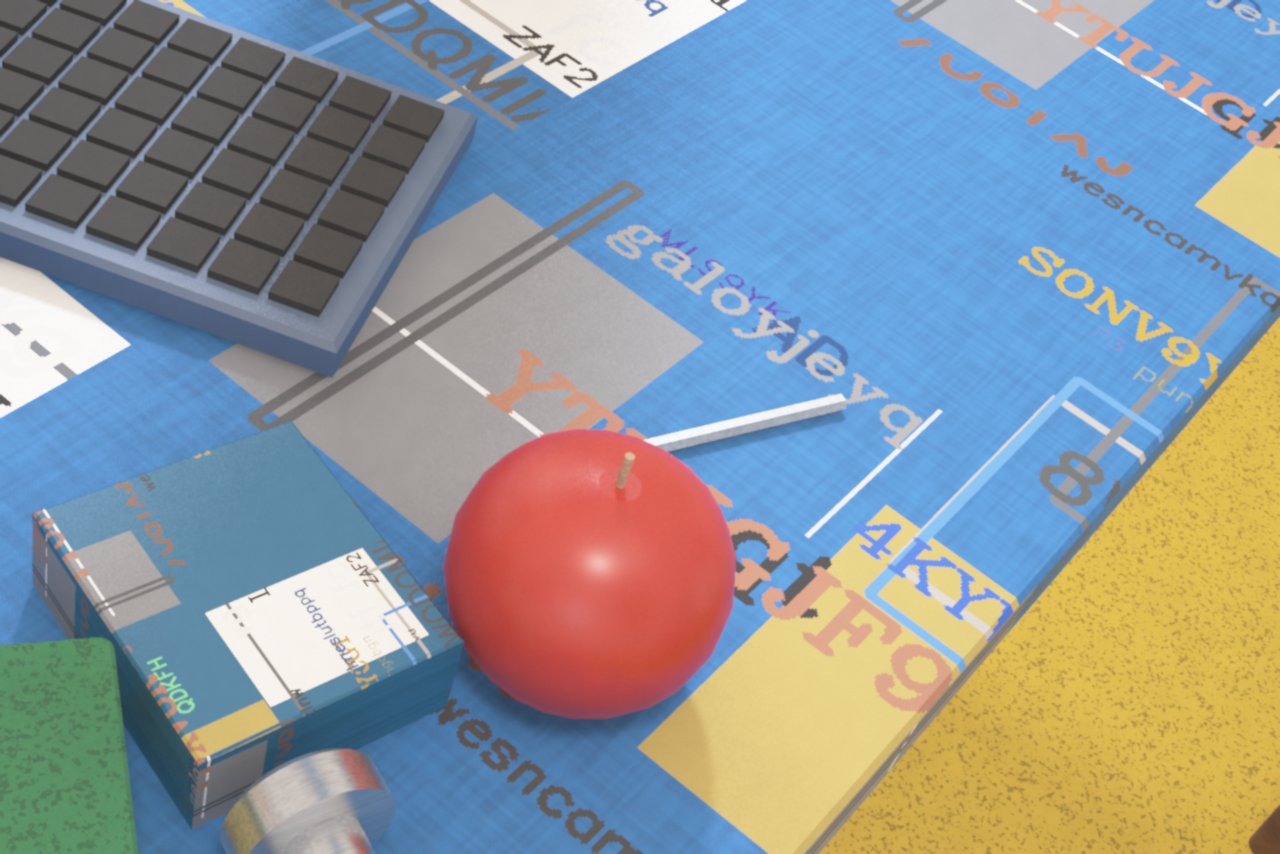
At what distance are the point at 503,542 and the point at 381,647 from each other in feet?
0.13

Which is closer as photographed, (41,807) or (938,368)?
(41,807)

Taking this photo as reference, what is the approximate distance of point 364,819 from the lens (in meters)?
0.41

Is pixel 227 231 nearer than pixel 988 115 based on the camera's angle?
Yes

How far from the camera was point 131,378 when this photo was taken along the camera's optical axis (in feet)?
1.69

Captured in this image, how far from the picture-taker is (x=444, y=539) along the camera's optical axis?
0.50 meters

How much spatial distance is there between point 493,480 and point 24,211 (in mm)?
185

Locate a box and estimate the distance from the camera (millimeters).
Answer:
[244, 614], 434 millimeters

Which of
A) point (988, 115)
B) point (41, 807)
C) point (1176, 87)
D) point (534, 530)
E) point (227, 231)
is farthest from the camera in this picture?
point (1176, 87)

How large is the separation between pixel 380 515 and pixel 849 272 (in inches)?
8.10

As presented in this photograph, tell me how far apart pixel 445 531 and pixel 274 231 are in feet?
0.37

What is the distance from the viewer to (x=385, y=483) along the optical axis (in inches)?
20.14

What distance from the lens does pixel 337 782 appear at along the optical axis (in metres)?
0.40

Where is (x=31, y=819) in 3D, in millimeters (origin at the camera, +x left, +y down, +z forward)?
(125, 81, 374)

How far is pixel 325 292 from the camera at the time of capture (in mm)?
534

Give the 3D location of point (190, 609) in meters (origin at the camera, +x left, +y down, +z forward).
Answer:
(0.107, 0.043, 0.431)

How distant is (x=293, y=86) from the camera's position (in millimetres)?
598

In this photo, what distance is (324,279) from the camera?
53.8 centimetres
